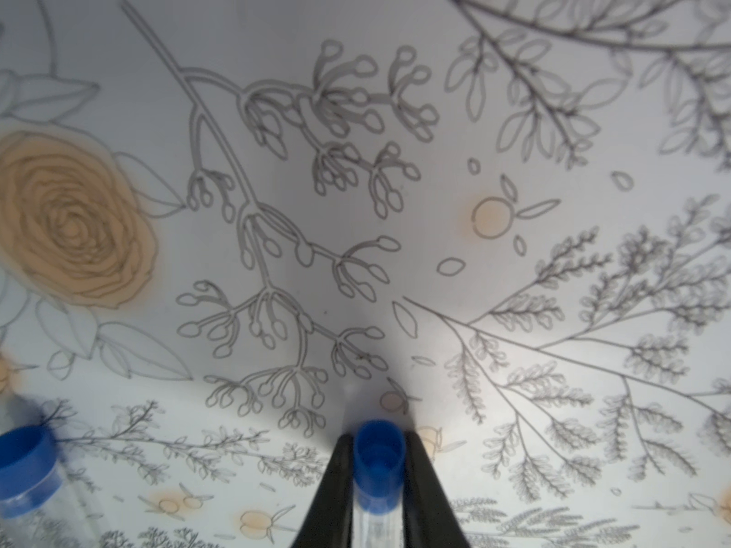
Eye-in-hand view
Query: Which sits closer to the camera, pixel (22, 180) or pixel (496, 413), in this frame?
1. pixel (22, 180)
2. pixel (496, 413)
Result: 1. pixel (22, 180)
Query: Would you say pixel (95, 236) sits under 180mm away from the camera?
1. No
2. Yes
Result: 2. Yes
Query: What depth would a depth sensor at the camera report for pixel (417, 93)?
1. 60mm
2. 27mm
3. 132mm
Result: 1. 60mm
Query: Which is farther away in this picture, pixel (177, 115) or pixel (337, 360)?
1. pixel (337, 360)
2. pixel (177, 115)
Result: 1. pixel (337, 360)
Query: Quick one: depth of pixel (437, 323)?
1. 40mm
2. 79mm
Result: 2. 79mm
